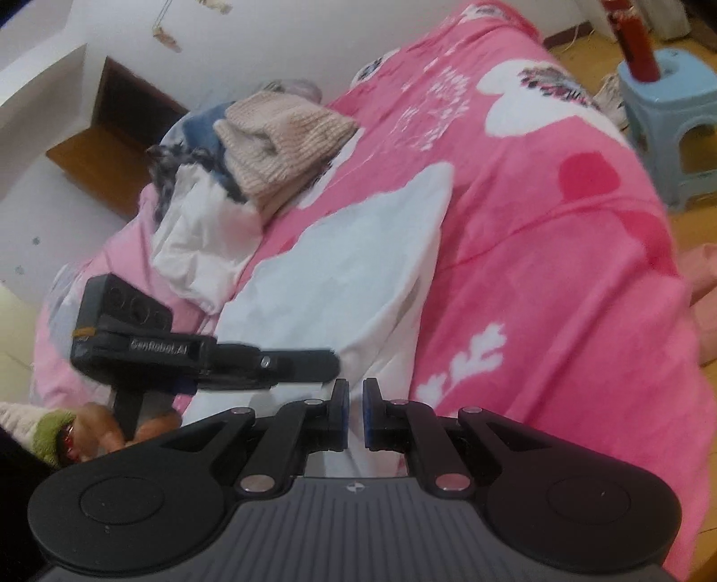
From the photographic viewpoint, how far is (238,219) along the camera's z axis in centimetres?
58.2

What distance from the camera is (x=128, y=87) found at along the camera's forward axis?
171.5 cm

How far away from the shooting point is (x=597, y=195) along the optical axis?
15.3 cm

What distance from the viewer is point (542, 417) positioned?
0.122 metres

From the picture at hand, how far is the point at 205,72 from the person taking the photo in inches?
63.43

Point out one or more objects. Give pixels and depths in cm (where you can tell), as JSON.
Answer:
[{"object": "white garment", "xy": [350, 269], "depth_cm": 27.6}, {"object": "red bottle", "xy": [639, 54]}, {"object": "pink bedspread", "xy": [560, 269], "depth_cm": 14.9}]

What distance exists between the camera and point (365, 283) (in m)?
0.228

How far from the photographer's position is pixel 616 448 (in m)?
0.094

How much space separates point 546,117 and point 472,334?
0.650 ft

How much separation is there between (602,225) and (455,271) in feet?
0.320

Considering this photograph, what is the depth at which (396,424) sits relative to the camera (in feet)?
0.300

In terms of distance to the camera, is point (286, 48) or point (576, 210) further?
point (286, 48)

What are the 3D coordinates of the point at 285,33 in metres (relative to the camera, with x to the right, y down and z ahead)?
(-0.385, -1.488, 1.348)

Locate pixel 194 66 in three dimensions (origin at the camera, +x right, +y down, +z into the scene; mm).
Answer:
(-1047, -1553, 1570)

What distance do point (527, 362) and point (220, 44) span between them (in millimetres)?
2232

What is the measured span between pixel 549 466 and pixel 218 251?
651mm

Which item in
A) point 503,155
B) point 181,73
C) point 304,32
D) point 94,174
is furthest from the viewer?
point 94,174

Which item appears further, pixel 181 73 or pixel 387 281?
pixel 181 73
